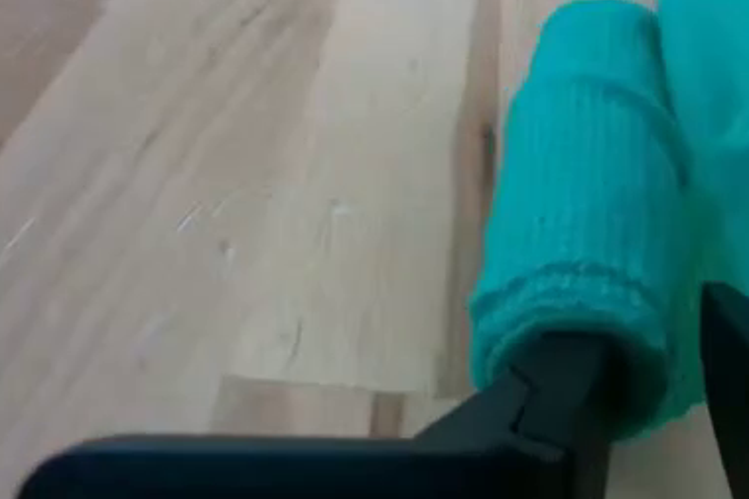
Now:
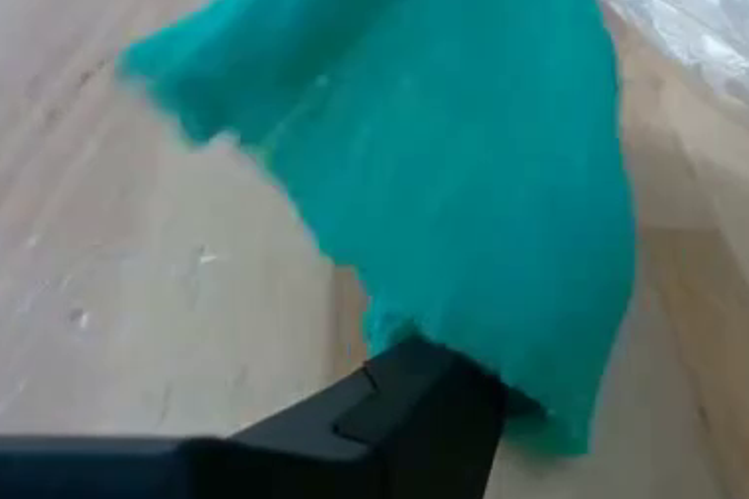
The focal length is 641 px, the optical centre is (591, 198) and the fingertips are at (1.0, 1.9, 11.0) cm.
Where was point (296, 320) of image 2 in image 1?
[417, 282]
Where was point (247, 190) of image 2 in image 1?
[382, 152]
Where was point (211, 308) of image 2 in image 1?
[342, 258]
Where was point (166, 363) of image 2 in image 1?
[300, 303]
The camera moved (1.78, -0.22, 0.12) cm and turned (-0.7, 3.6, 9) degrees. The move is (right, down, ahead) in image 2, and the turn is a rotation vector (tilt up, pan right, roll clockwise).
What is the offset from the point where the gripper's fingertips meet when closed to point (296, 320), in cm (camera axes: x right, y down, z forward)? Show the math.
In image 1: (417, 282)
Lens distortion: small
Corrected for the turn = (417, 282) rotated by (0.7, -3.6, -9) degrees = (389, 305)
Shift in x = 389 - 296 = 93 px
Pixels from centre = 389 - 591 = -202 px
Depth = (focal length · move right - pixels from centre · move ahead) / shift = (641 · 1.78 - (-202) · 0.12) / 93 = (1140.98 - (-24.24)) / 93 = 1165.22 / 93 = 12.5 cm
Right of the camera = (x - centre x) · depth / focal length = (296 - 591) · 12.5 / 641 = -5.8 cm
Down from the camera = (y - centre y) · depth / focal length = (320 - 198) · 12.5 / 641 = 2.4 cm
Offset = (right, down, depth) - fingertips = (-5.8, 2.4, 12.5) - (1.0, 1.9, 11.0) = (-6.8, 0.5, 1.5) cm
Between the fingers? no
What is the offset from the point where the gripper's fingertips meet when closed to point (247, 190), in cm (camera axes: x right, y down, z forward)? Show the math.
In image 1: (382, 152)
Lens distortion: small
Corrected for the turn = (382, 152) rotated by (0.7, -3.6, -9) degrees = (331, 180)
Shift in x = 331 - 247 = 84 px
Pixels from centre = 331 - 591 = -260 px
Depth = (focal length · move right - pixels from centre · move ahead) / shift = (641 · 1.78 - (-260) · 0.12) / 84 = (1140.98 - (-31.2)) / 84 = 1172.18 / 84 = 14.0 cm
Right of the camera = (x - centre x) · depth / focal length = (247 - 591) · 14.0 / 641 = -7.5 cm
Down from the camera = (y - centre y) · depth / focal length = (190 - 198) · 14.0 / 641 = -0.2 cm
Offset = (right, down, depth) - fingertips = (-7.5, -0.2, 14.0) - (1.0, 1.9, 11.0) = (-8.5, -2.1, 3.0) cm
Between the fingers? no
